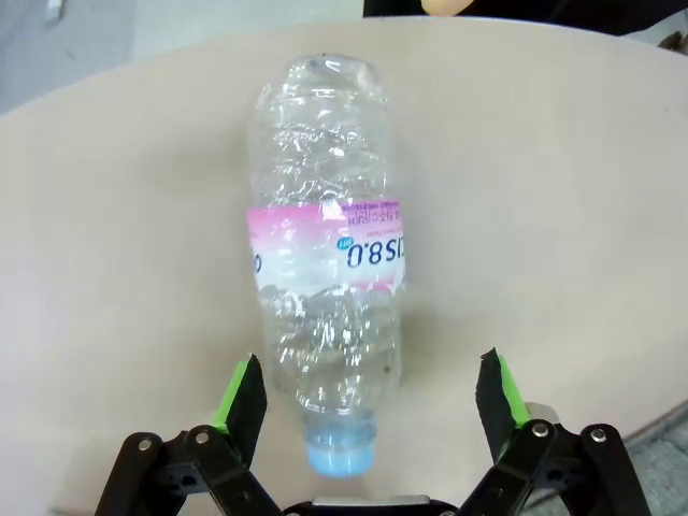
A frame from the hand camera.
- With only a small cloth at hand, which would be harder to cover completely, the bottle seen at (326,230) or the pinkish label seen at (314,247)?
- the bottle
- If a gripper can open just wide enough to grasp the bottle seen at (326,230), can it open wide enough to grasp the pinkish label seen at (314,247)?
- yes
